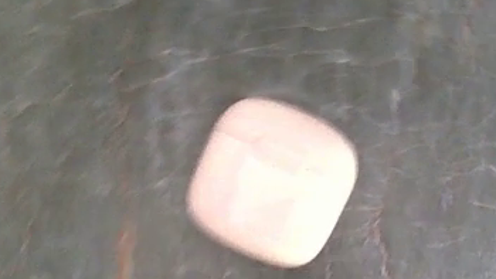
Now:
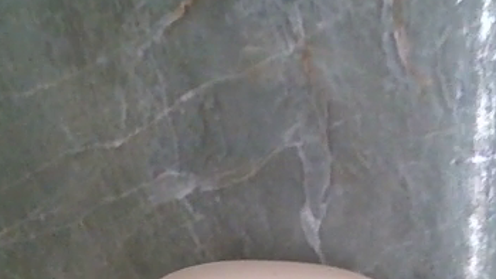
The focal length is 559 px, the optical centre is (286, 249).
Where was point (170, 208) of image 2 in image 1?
[333, 67]
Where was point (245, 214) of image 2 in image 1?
[366, 82]
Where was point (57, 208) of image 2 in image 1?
[282, 48]
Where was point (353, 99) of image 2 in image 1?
[435, 49]
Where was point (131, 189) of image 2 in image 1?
[318, 51]
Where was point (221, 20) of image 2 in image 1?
out of view
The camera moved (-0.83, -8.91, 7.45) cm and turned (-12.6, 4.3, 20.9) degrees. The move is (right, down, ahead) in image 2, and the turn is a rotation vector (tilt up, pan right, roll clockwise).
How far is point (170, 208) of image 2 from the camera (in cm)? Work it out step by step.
In image 1: (333, 67)
Lens distortion: small
Corrected for the turn = (333, 67) rotated by (12.6, -4.3, -20.9) degrees = (195, -77)
Parallax in y = -77 - 208 = -285 px
Pixels from centre = -77 - 249 = -326 px
Depth = (focal length · move down - pixels from centre · move ahead) / parallax = (559 · (-8.91) - (-326) · 7.45) / (-285) = (-4980.69 - (-2428.7)) / (-285) = -2551.99 / (-285) = 9.0 cm
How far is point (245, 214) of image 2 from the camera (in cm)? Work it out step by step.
In image 1: (366, 82)
Lens distortion: small
Corrected for the turn = (366, 82) rotated by (12.6, -4.3, -20.9) degrees = (236, -72)
Parallax in y = -72 - 214 = -286 px
Pixels from centre = -72 - 249 = -321 px
Depth = (focal length · move down - pixels from centre · move ahead) / parallax = (559 · (-8.91) - (-321) · 7.45) / (-286) = (-4980.69 - (-2391.45)) / (-286) = -2589.24 / (-286) = 9.1 cm
